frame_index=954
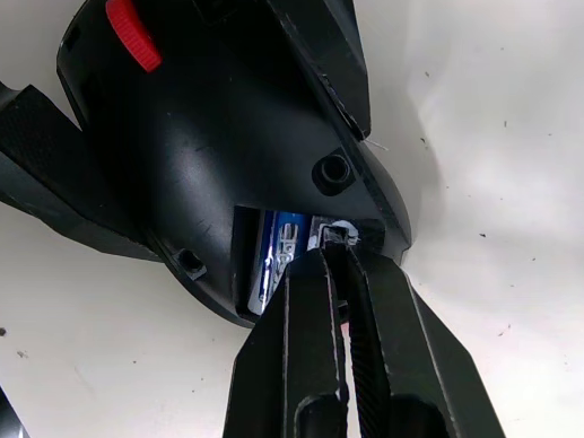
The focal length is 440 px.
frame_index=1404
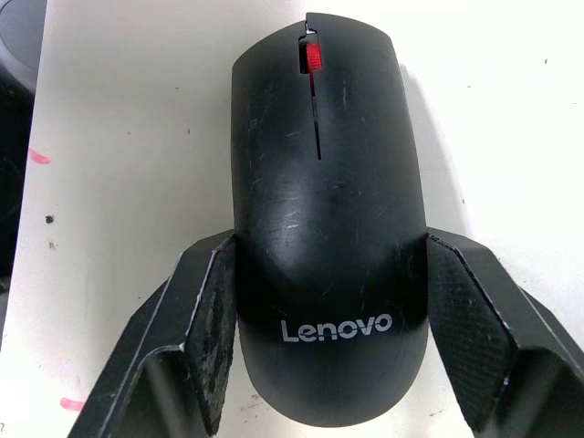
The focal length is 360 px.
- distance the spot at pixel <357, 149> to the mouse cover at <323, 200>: 0.016 meters
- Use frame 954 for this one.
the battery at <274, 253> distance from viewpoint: 0.112 meters
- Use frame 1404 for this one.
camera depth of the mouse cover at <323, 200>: 0.086 meters
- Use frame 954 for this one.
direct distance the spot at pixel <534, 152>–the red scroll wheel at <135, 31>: 0.102 meters
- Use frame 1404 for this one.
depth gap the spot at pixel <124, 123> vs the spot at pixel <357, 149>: 0.045 meters
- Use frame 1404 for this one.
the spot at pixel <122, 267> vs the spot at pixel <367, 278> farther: the spot at pixel <122, 267>
